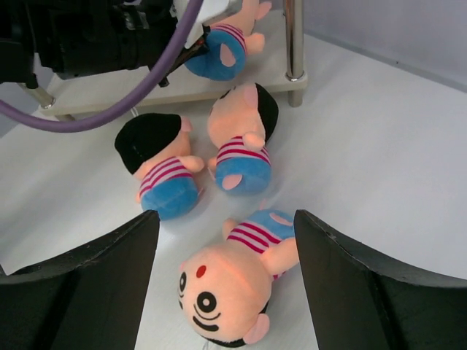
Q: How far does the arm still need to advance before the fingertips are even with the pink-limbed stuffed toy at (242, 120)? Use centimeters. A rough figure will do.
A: 23 cm
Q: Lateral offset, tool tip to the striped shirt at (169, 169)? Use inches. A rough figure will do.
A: left by 3 in
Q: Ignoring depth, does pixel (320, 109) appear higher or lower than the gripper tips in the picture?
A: higher
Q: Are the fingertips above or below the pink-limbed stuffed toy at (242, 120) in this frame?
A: below
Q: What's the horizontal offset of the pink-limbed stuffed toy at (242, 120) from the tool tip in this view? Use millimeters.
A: right by 17 mm
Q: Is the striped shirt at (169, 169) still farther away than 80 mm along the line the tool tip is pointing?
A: yes
